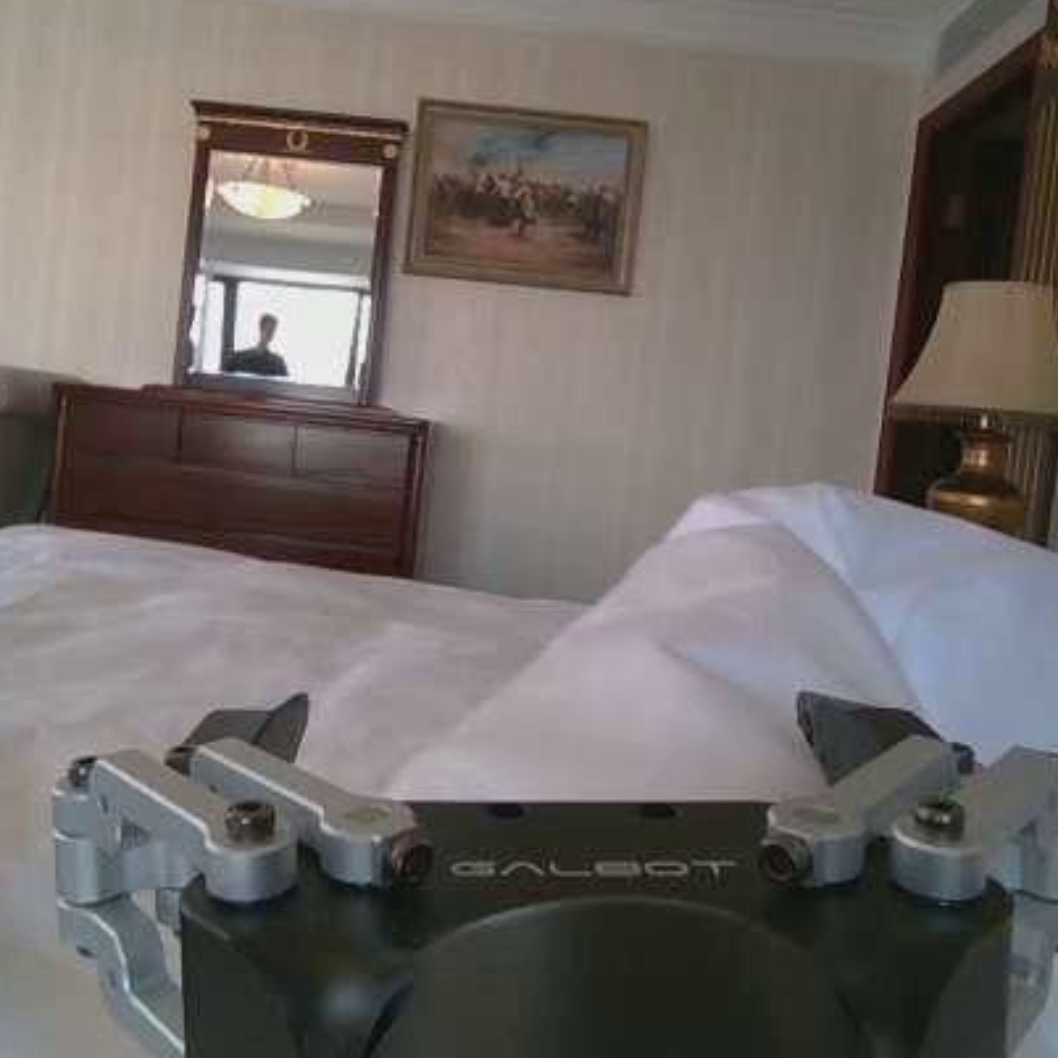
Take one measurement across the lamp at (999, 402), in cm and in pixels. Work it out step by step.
True size ~ 31.7 cm
Edge pixels: (915, 362), (1050, 427)
Apparent size = sqrt((1050 - 915)**2 + (427 - 362)**2) = 150 px
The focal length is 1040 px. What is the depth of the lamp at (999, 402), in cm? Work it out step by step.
Distance from the camera = focal length * true size / apparent size = 1040 * 31.7 / 150 = 219.8 cm
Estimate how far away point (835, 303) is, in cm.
359.9
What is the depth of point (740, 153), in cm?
357.9
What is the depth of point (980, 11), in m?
3.167
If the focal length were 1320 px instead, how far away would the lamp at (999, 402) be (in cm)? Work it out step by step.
Distance from the camera = focal length * true size / apparent size = 1320 * 31.7 / 150 = 279.0 cm
